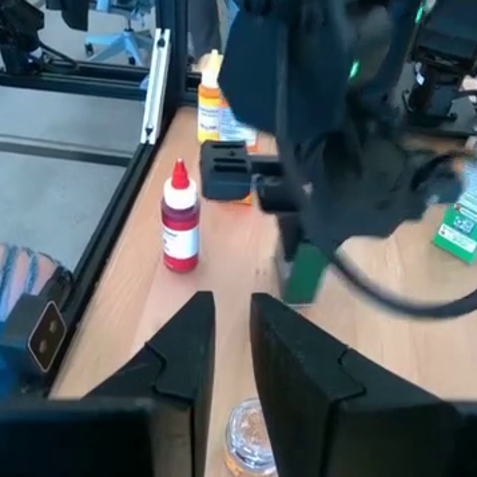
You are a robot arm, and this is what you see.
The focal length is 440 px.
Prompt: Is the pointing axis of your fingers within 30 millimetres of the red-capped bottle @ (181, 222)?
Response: nope

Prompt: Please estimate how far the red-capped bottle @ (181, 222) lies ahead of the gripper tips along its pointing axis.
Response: 10.3 inches

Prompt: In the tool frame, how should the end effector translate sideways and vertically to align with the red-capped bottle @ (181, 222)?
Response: 0.9 inches to the left, 2.5 inches down

